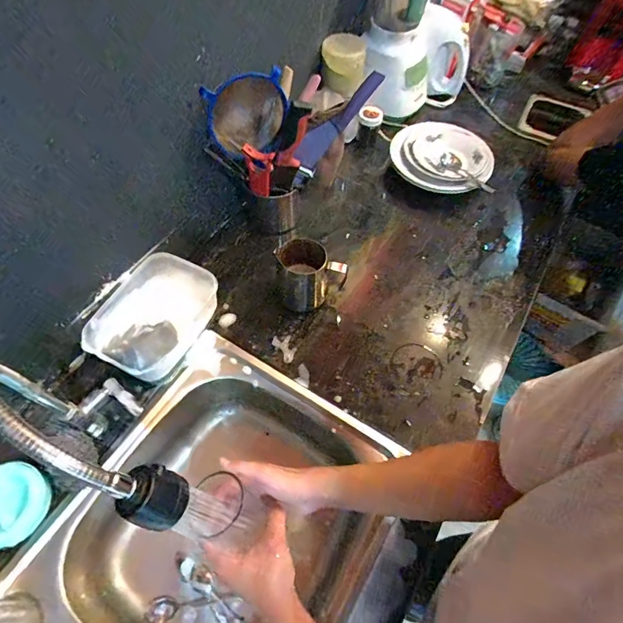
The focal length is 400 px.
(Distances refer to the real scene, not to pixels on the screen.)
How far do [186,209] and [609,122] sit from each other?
2.854 ft

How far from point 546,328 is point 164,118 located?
49.77 inches

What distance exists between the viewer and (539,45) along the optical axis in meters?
1.180

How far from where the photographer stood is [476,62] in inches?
41.73

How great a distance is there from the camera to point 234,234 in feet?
2.588

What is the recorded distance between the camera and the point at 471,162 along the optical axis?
0.887 meters

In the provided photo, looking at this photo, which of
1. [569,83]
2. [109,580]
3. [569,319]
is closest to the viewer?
[109,580]

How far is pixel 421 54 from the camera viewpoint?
102.3 cm

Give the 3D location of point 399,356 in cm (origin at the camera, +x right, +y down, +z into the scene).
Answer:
(15.2, 7.7, 69.6)

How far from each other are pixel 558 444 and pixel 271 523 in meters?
0.318

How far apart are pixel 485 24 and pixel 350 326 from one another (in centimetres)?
88.0

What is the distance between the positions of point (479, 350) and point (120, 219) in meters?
0.658

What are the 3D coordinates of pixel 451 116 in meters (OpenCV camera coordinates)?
(0.365, -0.509, 1.056)

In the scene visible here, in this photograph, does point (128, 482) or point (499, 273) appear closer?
point (128, 482)

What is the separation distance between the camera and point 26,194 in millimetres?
576

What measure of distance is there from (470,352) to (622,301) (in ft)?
3.435

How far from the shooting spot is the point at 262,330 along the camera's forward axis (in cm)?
71.6

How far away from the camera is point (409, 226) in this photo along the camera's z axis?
0.832 meters

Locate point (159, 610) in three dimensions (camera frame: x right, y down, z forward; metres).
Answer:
(-0.217, 0.429, 0.579)

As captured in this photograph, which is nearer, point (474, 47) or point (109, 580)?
point (109, 580)

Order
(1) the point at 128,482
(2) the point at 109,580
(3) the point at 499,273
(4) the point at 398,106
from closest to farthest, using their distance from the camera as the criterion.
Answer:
(1) the point at 128,482 → (2) the point at 109,580 → (3) the point at 499,273 → (4) the point at 398,106

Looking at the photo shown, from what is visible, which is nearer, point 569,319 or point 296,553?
point 296,553

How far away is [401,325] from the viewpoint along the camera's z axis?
72.5cm
